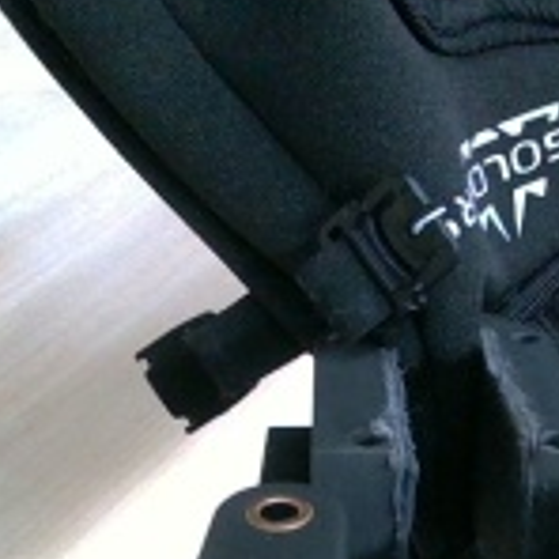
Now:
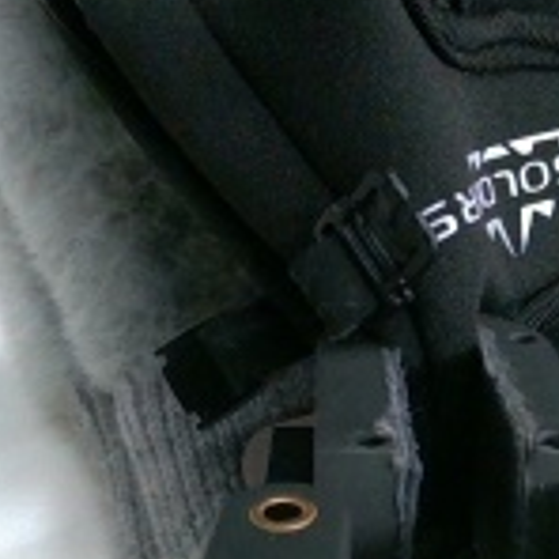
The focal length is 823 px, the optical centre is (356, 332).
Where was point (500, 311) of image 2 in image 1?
moved
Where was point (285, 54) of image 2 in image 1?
moved
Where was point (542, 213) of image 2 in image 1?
moved
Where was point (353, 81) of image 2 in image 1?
moved
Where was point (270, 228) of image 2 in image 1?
moved
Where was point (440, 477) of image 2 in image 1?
moved
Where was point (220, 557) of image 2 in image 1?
on the gripper
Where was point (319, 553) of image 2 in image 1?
on the gripper
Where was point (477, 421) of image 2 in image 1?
on the gripper
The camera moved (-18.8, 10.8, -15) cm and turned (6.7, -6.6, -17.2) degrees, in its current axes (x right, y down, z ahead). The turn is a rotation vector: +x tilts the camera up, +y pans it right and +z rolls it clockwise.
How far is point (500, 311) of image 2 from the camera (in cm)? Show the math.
Match in image 1: it moved, so can't triangulate
Estimated depth ~ 11.5 cm
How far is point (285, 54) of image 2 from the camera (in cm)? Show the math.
Match in image 1: it moved, so can't triangulate
Estimated depth ~ 9.6 cm
